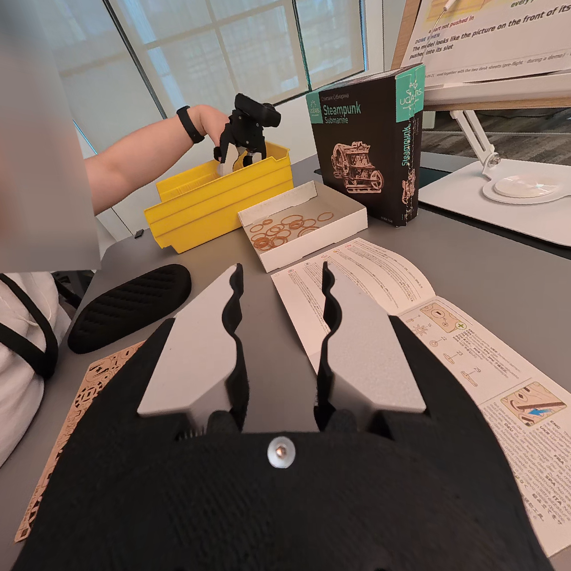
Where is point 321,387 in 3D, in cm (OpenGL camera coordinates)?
(1.2, -3.4, -8.0)

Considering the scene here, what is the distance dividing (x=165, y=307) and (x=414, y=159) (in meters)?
0.377

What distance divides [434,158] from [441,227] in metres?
0.256

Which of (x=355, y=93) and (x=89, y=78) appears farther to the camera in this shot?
(x=89, y=78)

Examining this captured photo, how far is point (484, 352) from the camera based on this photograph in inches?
7.31

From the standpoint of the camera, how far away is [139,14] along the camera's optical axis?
193.4cm

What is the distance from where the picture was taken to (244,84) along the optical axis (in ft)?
7.897

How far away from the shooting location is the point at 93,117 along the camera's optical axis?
211.3cm

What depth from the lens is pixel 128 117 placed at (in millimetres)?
2201

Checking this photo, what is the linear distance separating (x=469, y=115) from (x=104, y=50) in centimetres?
291.7

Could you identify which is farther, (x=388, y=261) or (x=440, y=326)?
(x=388, y=261)

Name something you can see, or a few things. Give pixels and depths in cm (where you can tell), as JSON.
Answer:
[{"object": "yellow bin", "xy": [216, 204], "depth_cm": 44.6}, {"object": "open instruction booklet", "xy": [432, 333], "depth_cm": 20.8}, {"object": "dark model box", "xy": [364, 145], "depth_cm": 31.6}, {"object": "white tray", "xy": [340, 216]}]

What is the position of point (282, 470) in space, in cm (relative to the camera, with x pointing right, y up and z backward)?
(-0.1, -3.7, -4.8)

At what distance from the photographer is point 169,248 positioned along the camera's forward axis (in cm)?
52.1

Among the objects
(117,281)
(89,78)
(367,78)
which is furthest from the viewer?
(89,78)

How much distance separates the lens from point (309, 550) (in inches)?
1.51

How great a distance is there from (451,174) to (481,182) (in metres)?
0.059

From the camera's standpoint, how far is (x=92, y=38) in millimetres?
1895
